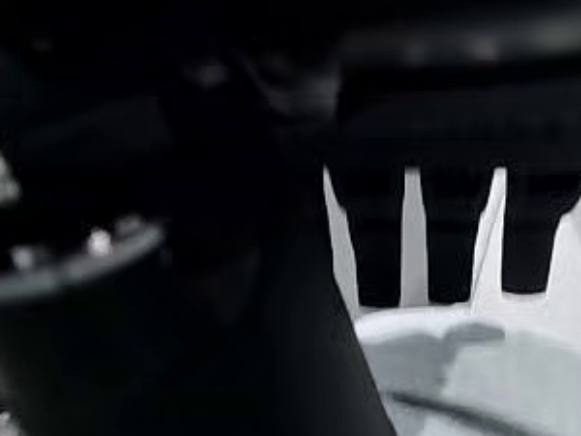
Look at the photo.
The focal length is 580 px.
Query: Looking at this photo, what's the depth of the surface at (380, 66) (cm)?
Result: 6.4
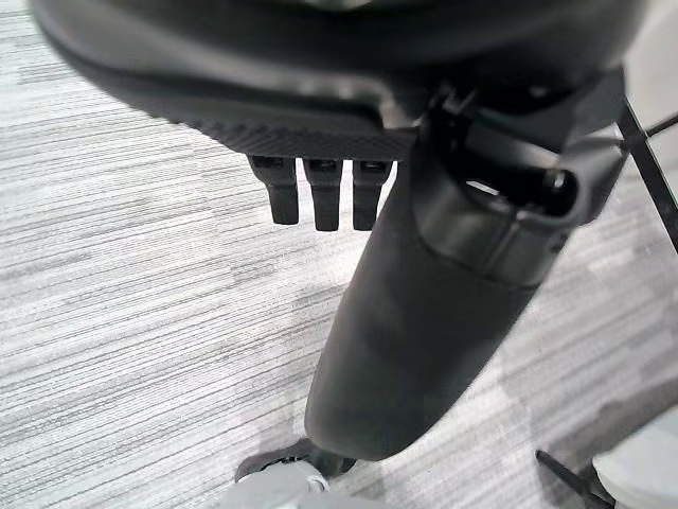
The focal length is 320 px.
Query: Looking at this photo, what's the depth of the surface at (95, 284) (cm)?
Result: 49.5
